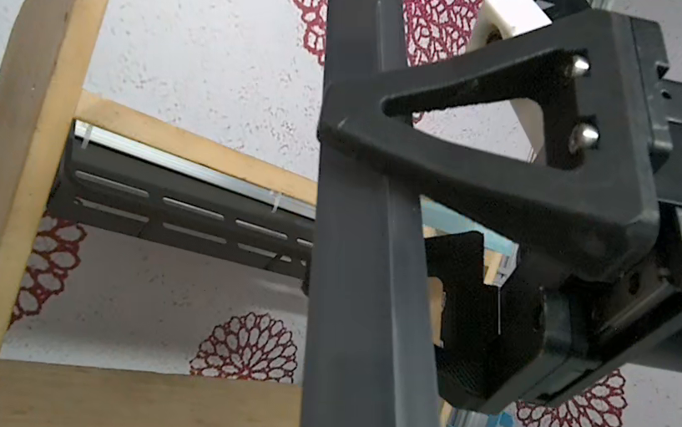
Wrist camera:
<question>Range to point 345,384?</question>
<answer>0.099 meters</answer>
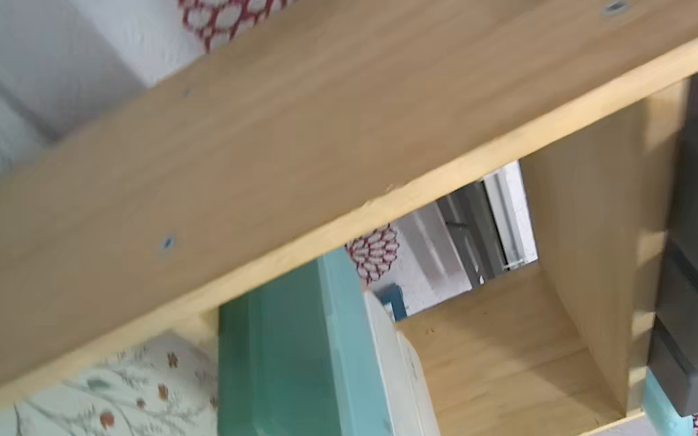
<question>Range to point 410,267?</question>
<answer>0.738 meters</answer>
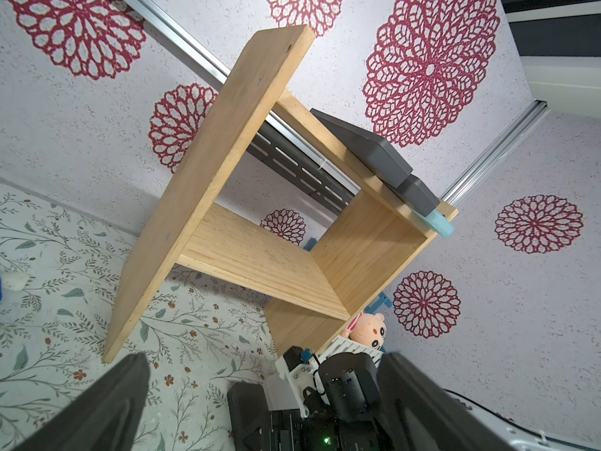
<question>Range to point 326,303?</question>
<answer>0.505 meters</answer>
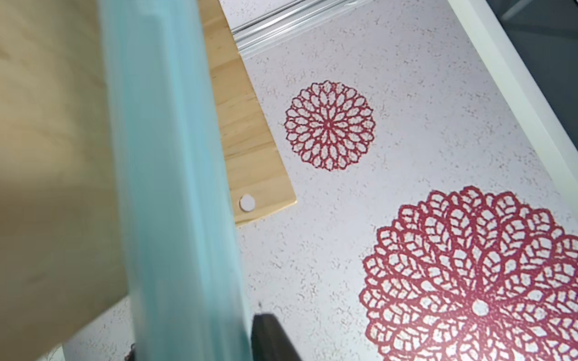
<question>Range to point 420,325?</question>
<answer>0.619 meters</answer>
